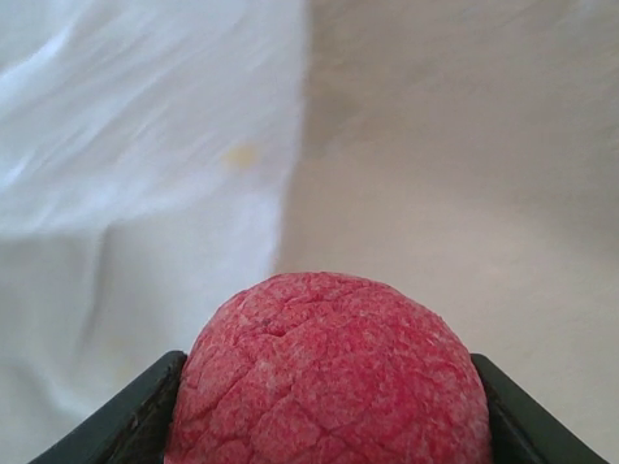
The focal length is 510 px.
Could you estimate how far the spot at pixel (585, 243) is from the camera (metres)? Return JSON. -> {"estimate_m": 0.22}
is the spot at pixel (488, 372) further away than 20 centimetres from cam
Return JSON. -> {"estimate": false}
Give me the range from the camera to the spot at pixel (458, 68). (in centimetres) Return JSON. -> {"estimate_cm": 25}
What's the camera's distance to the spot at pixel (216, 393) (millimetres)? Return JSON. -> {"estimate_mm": 74}
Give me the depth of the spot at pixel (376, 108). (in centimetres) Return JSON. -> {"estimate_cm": 27}
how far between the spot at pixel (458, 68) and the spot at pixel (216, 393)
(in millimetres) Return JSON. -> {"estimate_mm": 227}
